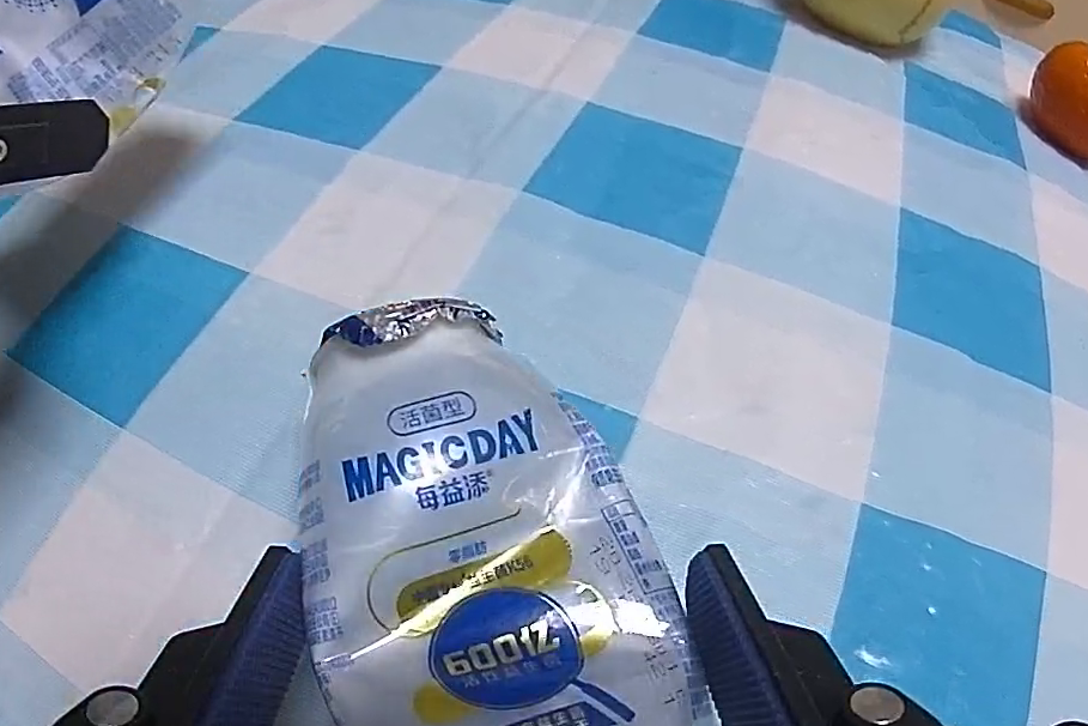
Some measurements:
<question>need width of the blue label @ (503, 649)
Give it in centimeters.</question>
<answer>2.1 centimeters</answer>
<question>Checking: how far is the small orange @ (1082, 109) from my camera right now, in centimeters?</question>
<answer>22.1 centimeters</answer>
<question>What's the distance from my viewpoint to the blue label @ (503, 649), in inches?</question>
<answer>3.9 inches</answer>
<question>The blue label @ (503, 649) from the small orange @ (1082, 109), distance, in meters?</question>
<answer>0.307 meters</answer>
